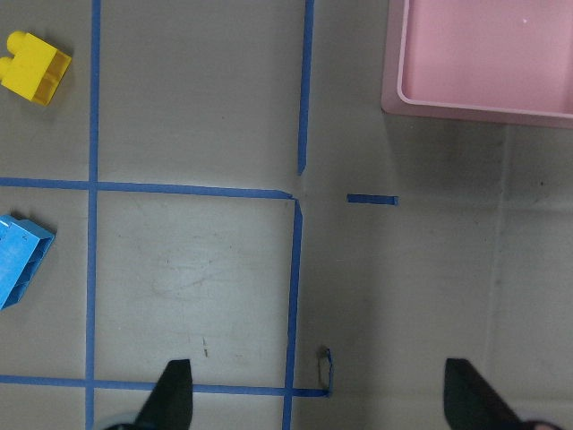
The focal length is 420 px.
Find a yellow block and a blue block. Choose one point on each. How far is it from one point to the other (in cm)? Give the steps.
Yellow block: at (35, 67), depth ≈ 43.8 cm
Blue block: at (21, 260), depth ≈ 45.1 cm
Gap in the image plane ≈ 20.7 cm
Depth gap = 45.1 - 43.8 = 1.3 cm
Distance = √(gap in the image plane² + depth gap²) = √(20.7² + 1.3²) = 20.7 cm
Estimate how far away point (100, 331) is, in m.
0.493
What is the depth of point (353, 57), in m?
0.472
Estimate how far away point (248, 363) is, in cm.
49.9
